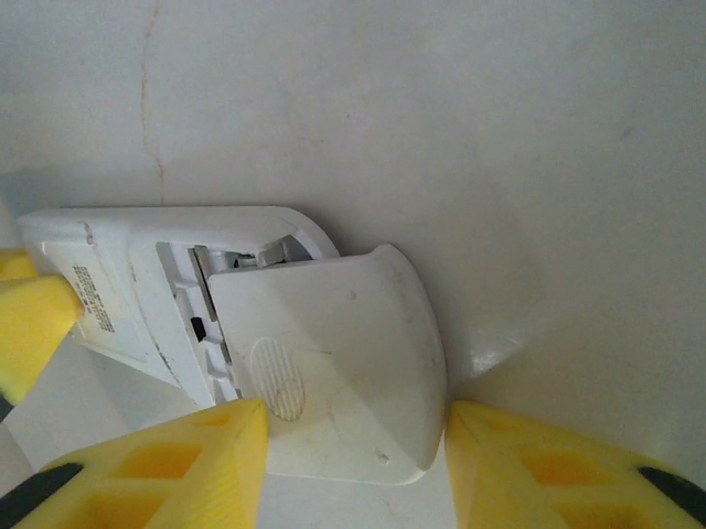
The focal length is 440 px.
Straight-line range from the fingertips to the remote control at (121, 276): 75mm.
